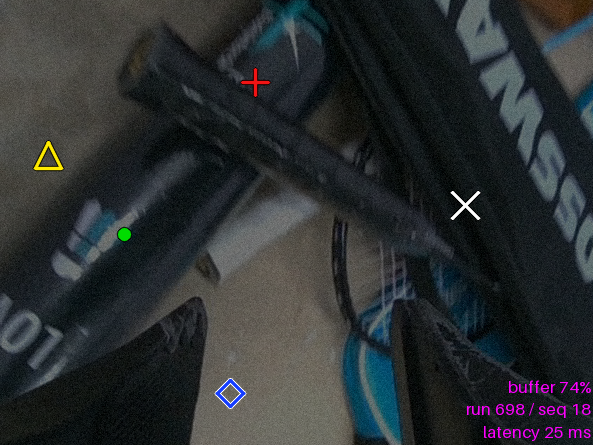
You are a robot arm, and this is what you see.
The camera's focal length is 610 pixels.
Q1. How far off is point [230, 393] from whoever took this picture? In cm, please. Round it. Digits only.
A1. 34

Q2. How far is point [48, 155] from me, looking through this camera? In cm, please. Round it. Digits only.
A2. 28

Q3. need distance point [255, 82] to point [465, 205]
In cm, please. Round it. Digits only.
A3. 14

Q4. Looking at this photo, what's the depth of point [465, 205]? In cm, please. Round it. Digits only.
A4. 34

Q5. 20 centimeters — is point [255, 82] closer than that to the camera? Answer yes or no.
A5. No

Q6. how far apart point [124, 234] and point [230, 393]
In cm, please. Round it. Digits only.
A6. 14

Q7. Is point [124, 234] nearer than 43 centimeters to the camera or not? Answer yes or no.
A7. Yes

